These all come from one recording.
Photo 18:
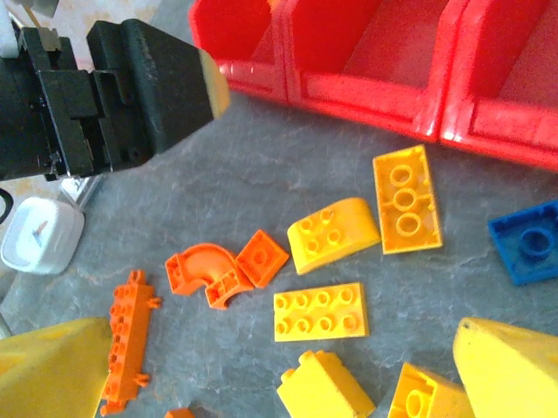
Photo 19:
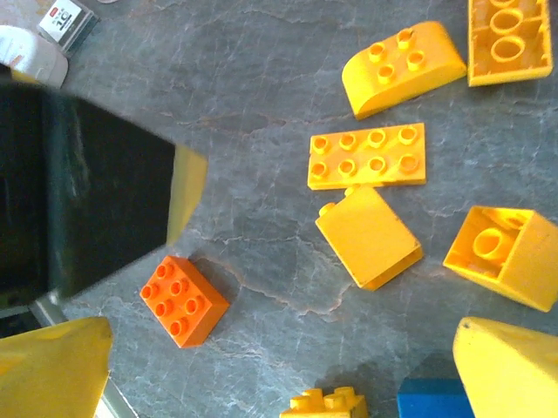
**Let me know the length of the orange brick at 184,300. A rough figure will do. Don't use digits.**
fifty millimetres

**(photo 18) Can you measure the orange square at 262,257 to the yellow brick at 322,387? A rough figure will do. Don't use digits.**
one hundred five millimetres

